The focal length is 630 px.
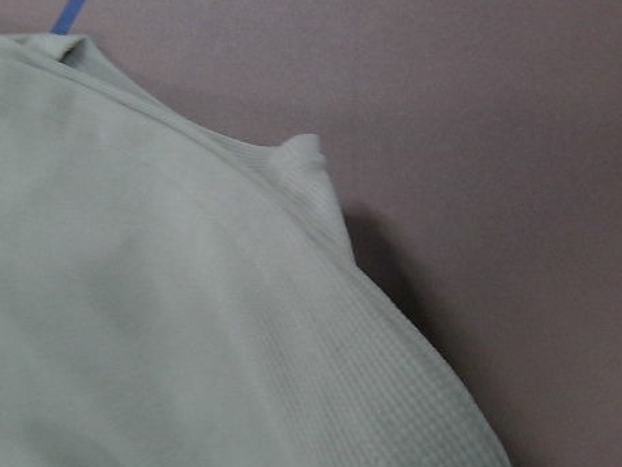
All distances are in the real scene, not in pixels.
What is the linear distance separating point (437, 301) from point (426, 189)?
0.050 meters

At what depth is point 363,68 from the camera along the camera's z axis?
0.984 ft

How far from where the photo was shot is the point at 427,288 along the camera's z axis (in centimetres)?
27.7

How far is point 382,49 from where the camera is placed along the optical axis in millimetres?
298

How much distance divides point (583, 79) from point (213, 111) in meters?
0.170

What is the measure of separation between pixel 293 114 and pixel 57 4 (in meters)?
0.162

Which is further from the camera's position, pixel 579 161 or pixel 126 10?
pixel 126 10

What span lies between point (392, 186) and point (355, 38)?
74 millimetres

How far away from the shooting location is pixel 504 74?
0.280 metres

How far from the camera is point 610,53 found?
0.268 metres

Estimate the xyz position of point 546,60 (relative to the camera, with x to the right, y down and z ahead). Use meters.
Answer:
(0.102, -0.074, 0.276)

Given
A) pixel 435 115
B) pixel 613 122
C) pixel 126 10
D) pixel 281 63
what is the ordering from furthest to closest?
pixel 126 10, pixel 281 63, pixel 435 115, pixel 613 122

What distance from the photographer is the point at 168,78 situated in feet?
1.082

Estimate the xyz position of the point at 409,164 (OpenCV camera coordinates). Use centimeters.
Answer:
(4.5, -3.1, 28.7)

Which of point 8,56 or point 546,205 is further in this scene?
point 8,56

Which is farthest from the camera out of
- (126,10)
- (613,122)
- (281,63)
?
(126,10)

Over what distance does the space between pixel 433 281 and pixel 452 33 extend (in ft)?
0.371

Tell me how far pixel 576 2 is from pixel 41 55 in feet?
0.884

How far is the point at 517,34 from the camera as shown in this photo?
281 millimetres

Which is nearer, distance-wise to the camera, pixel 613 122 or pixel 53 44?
pixel 613 122

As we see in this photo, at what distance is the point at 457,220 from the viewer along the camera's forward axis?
0.277m

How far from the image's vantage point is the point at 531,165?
0.271m

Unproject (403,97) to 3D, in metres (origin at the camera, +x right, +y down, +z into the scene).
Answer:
(0.042, -0.062, 0.292)
